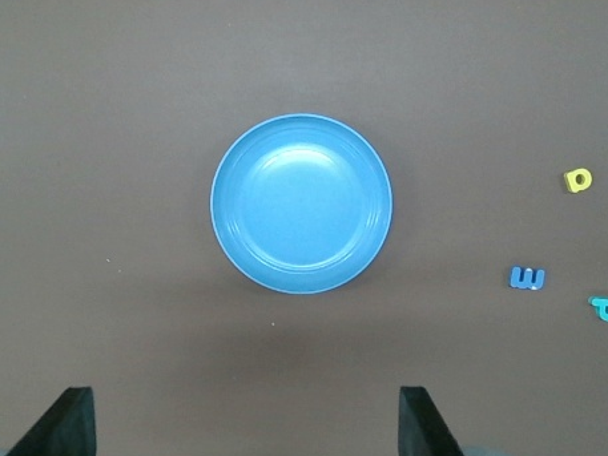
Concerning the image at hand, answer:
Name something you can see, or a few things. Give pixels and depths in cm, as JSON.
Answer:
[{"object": "blue plate", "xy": [304, 204], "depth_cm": 58.1}]

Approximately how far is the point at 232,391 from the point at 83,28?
45.4 centimetres

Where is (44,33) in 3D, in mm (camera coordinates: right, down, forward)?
(-295, -221, 561)

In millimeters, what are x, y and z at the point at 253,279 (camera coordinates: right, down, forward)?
(-59, 59, 600)

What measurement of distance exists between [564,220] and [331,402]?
0.338 metres

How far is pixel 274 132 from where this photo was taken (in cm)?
56.2

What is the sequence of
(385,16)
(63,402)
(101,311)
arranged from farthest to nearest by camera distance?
(101,311) → (385,16) → (63,402)

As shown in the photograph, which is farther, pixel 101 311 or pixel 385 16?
pixel 101 311

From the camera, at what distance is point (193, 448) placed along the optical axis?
626 mm

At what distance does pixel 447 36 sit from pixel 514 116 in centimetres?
11.5

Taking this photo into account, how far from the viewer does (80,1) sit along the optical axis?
1.825 ft

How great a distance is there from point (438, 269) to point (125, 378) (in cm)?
39.0

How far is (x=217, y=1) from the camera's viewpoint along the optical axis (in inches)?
21.94

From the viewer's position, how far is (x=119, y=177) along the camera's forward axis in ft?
1.913

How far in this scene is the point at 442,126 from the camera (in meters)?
0.577

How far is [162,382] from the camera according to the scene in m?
0.615

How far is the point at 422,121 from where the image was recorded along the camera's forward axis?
576 millimetres

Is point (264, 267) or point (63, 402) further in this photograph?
point (264, 267)
